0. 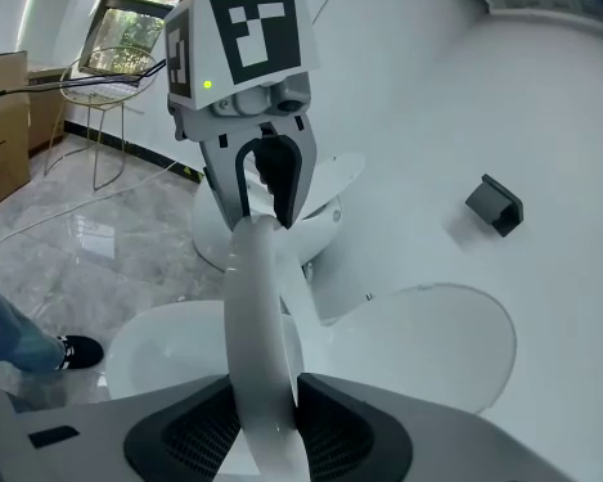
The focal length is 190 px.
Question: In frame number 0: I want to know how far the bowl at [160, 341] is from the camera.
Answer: Somewhere near 0.263 meters.

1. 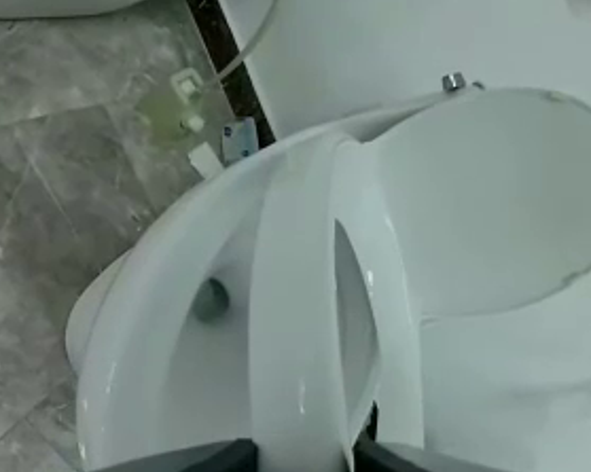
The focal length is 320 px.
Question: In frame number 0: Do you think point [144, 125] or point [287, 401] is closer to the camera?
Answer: Point [287, 401] is the nearer one.

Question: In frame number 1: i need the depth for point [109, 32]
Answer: Approximately 0.613 meters.

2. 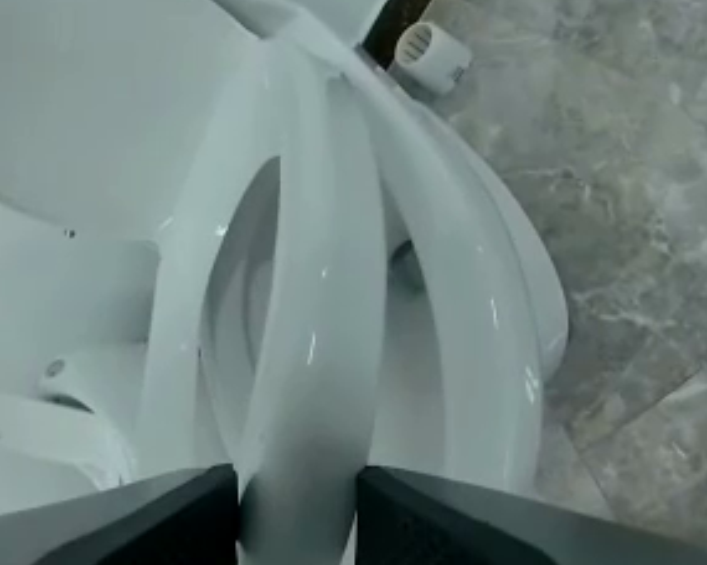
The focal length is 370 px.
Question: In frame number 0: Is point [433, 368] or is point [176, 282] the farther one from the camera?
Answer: Point [176, 282] is further.

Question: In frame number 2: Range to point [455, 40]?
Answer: It's 0.628 meters away.

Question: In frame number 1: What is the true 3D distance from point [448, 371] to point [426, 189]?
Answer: Estimated: 0.773 meters.

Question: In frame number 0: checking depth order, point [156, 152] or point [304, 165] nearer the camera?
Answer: Point [304, 165] is nearer the lens.

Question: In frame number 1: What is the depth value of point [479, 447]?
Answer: Its depth is about 0.990 meters.

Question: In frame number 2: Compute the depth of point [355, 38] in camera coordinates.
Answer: I'd say 0.729 meters.

